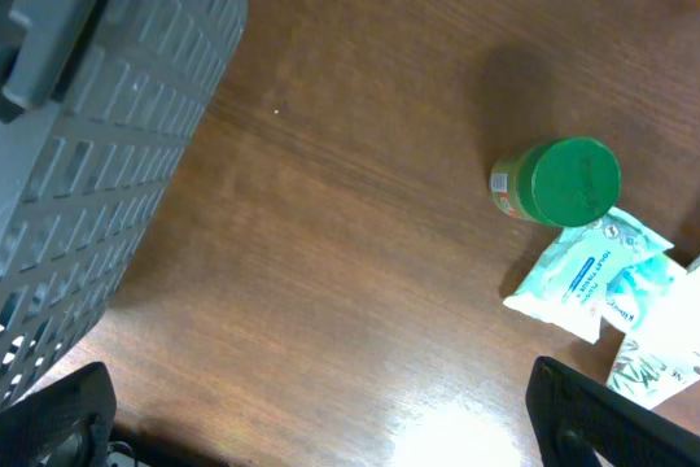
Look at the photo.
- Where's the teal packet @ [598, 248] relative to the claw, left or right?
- right
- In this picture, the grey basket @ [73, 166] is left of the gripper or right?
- left
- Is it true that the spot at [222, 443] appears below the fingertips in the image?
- yes
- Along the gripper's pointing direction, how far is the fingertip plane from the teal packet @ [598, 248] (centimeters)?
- 24 cm
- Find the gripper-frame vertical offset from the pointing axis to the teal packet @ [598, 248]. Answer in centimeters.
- 9 cm down
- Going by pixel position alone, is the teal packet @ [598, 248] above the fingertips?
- yes
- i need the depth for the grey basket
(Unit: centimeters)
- 17 cm
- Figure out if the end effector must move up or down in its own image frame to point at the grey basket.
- up
